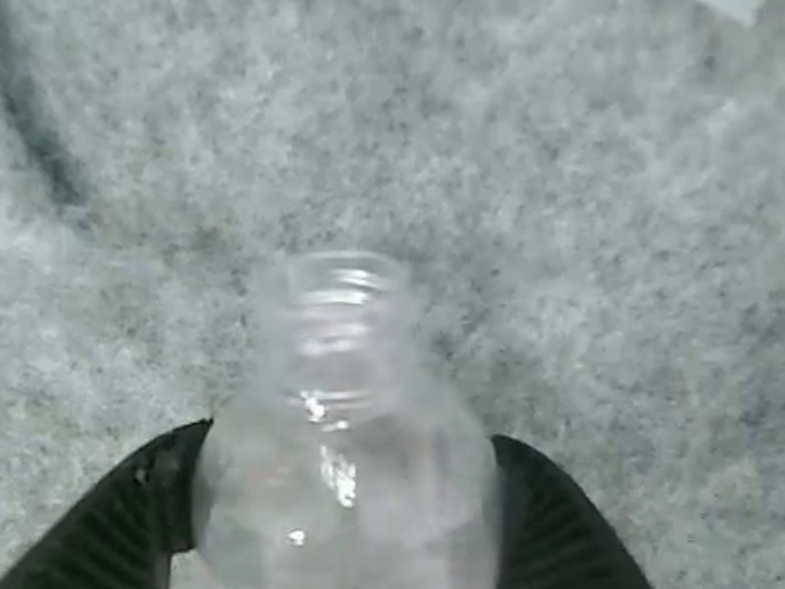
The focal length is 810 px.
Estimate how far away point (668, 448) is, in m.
0.13
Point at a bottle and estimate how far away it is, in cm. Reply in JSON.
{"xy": [349, 476], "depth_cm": 11.8}
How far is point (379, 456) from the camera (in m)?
0.12
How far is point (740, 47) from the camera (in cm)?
10.4
